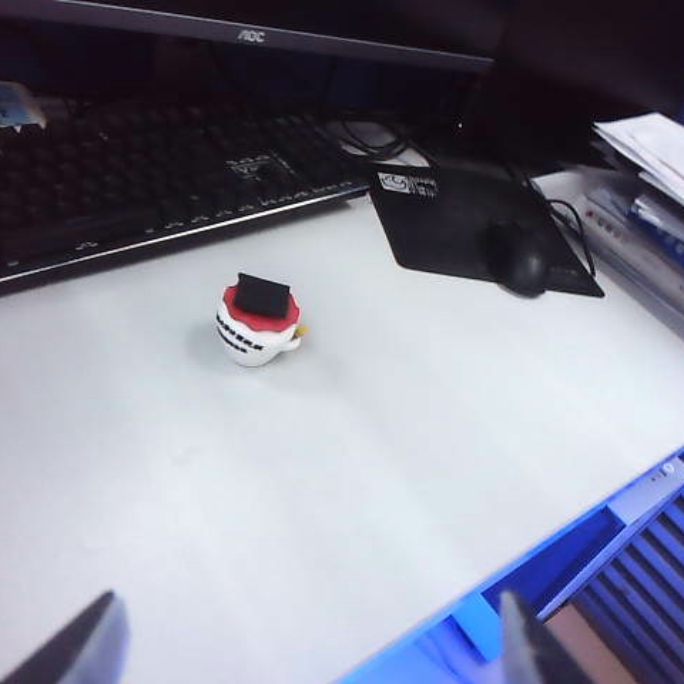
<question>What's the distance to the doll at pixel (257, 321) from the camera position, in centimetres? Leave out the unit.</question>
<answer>41.3</answer>
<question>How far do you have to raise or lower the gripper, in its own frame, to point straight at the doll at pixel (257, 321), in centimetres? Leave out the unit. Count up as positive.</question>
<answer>-10.8</answer>
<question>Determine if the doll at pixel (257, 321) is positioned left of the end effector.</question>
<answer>yes</answer>
